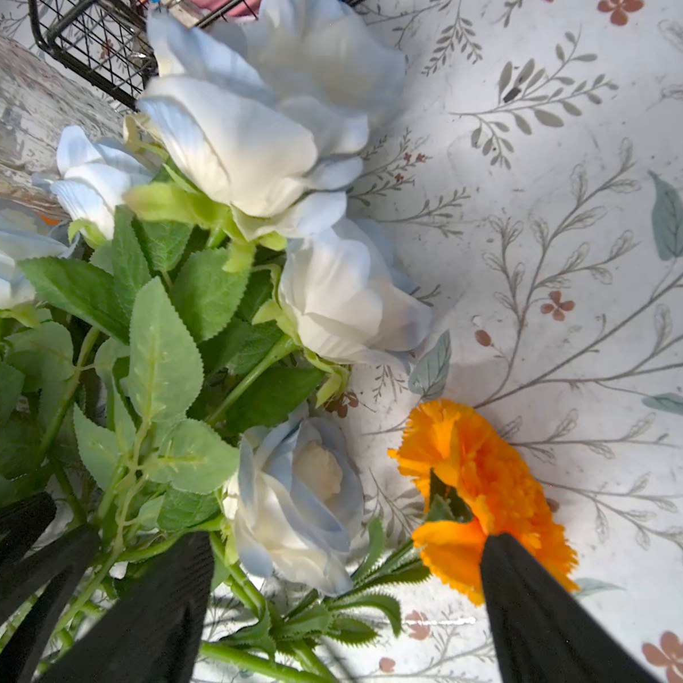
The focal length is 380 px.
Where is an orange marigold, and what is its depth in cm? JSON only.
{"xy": [452, 442], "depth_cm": 14.4}
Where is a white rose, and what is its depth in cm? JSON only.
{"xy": [292, 506], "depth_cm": 14.8}
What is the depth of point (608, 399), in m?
0.160
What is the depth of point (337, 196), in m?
0.137
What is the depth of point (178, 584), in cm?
8.2
